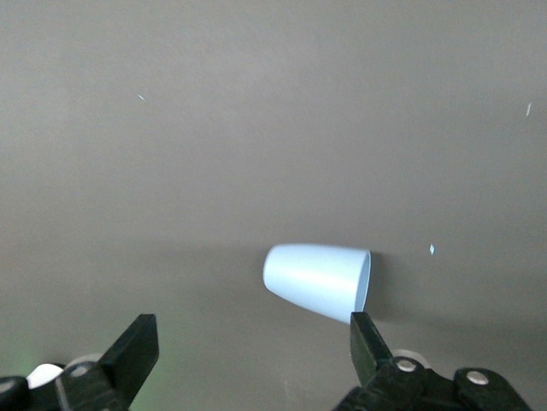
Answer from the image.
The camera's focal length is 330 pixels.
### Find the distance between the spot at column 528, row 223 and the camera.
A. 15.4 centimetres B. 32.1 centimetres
B

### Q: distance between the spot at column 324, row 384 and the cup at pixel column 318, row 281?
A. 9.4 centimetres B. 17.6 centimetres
B

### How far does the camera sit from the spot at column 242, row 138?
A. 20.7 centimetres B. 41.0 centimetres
B

